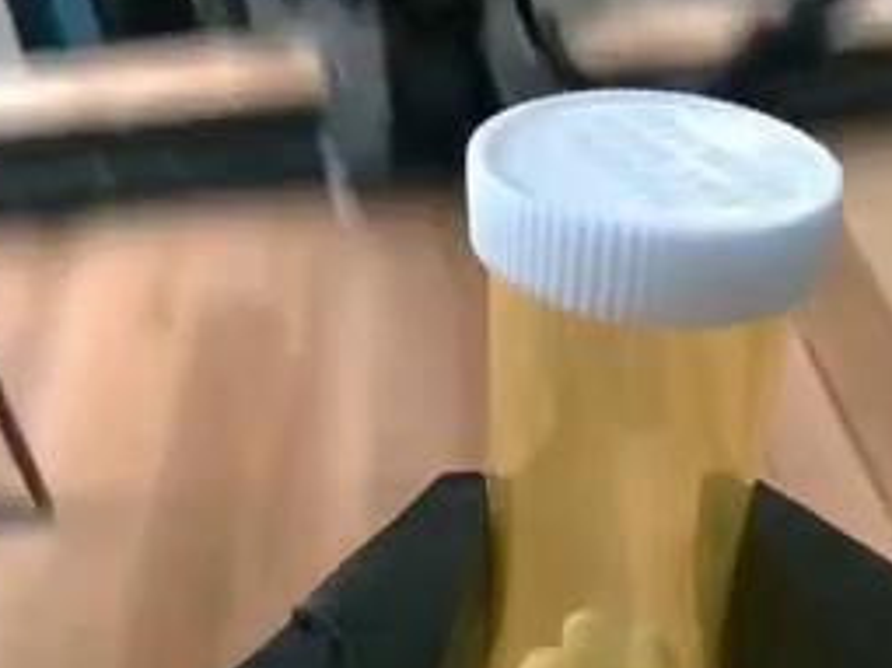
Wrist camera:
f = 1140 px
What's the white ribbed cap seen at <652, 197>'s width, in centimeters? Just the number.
2.6
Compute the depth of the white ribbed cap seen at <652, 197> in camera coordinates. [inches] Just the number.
3.0
